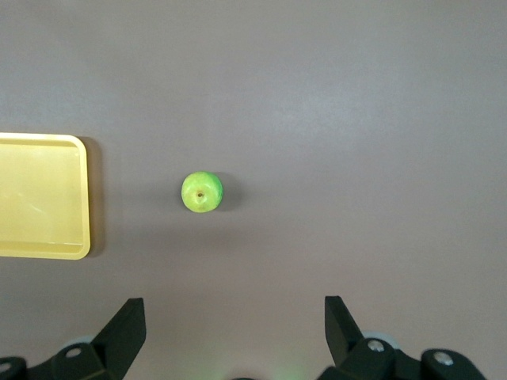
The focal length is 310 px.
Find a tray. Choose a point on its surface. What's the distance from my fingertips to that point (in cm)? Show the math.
Where the fingertips would meet: pixel (235, 302), depth: about 16.4 cm
Tray: pixel (40, 194), depth: about 66.2 cm
Forward = object depth - fingertip depth = 66.2 - 16.4 = 49.8 cm
Right of the fingertips: about -45.9 cm
Down from the fingertips: about -5.3 cm
Total distance = sqrt(forward^2 + right^2 + down^2) = sqrt(49.8^2 + (-45.9)^2 + (-5.3)^2) = 67.9 cm
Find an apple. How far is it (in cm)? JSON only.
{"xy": [202, 191], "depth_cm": 58.1}
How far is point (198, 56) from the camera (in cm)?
60.8
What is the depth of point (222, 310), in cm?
68.8
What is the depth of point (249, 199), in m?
0.648
